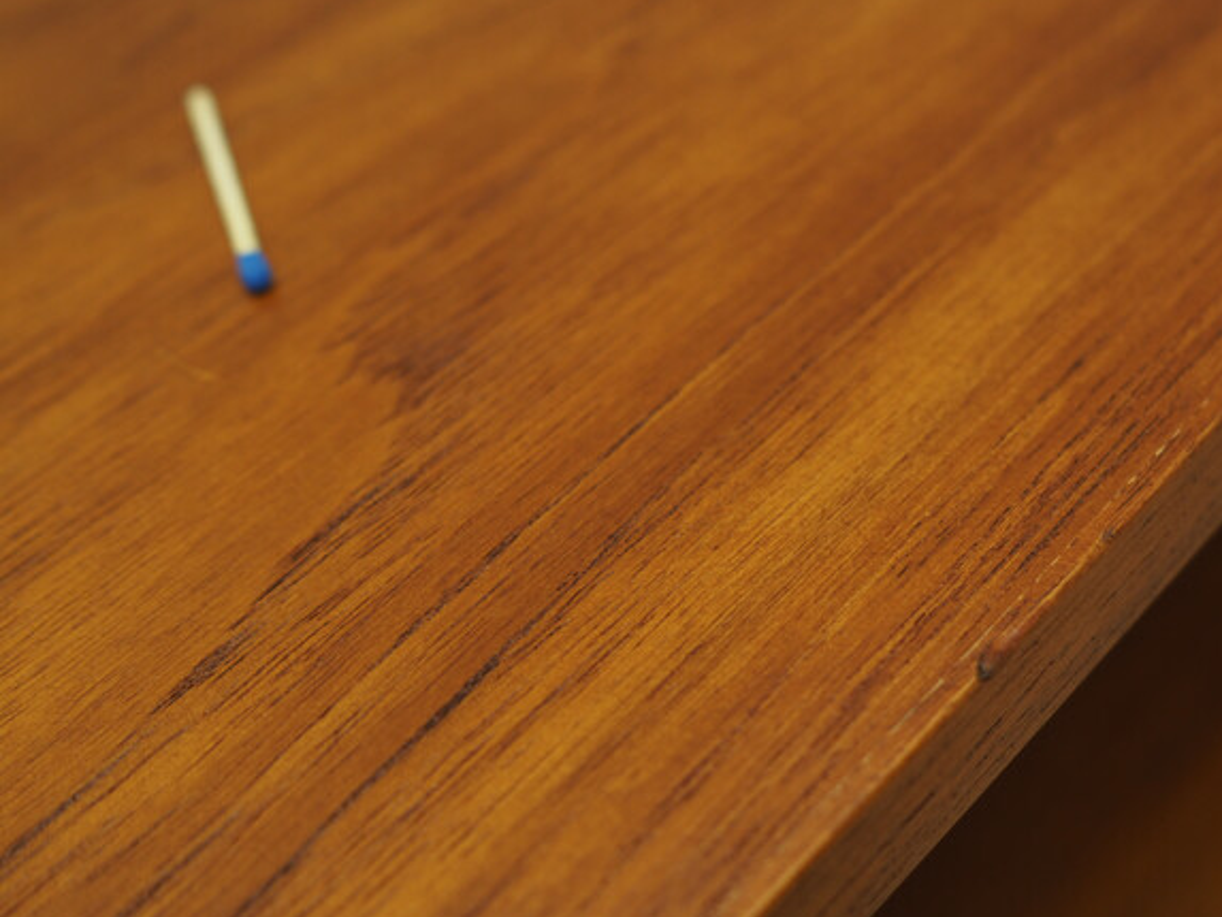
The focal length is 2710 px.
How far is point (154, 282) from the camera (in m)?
0.403
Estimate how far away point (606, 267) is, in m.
0.400
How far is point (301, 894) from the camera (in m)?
0.319
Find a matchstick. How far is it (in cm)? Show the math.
Pixel: (227, 188)
Endpoints: (193, 86), (261, 291)
Span in pixels = sqrt((261 - 193)^2 + (291 - 86)^2) = 216 px
True span ≈ 3.3 cm
Depth = focal length * true span / span in pixels = 2710 * 3.3 / 216 = 41.4 cm
